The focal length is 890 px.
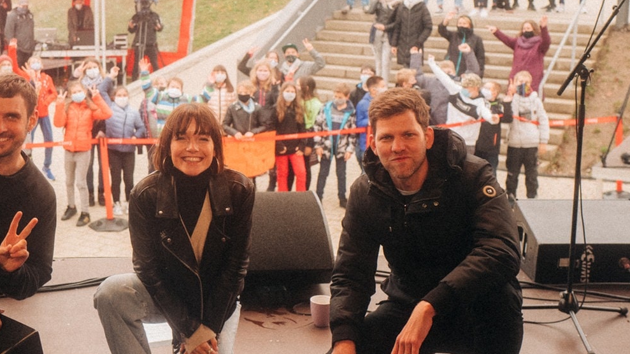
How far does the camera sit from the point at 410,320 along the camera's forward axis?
2.93 metres

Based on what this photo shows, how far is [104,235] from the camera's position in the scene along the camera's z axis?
25.2 feet

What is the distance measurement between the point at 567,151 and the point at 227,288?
8.32 metres

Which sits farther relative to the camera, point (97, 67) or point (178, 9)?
point (178, 9)

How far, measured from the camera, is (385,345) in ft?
10.3

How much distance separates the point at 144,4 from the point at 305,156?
22.0 ft

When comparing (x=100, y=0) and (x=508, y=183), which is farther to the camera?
(x=100, y=0)

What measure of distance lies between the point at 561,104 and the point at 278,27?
3.99 meters

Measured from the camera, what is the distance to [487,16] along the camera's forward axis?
523 inches

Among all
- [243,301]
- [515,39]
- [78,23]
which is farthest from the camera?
[78,23]

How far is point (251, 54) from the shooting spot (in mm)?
11552

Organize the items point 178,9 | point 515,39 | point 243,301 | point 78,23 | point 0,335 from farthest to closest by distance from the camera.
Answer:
point 178,9
point 78,23
point 515,39
point 243,301
point 0,335

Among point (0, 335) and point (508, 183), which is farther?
point (508, 183)

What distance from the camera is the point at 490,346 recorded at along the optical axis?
123 inches

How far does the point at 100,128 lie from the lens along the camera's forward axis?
322 inches

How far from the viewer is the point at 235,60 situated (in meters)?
15.5

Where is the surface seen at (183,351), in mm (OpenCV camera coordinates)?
(-470, 622, 3191)

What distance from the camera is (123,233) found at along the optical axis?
7796 mm

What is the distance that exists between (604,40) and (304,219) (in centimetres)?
982

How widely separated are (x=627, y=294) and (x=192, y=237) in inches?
102

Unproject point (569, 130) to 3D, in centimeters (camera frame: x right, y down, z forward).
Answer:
(300, -57, 1106)

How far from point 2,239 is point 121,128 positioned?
531 cm

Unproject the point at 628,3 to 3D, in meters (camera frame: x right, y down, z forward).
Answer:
(4.78, -2.69, 14.28)
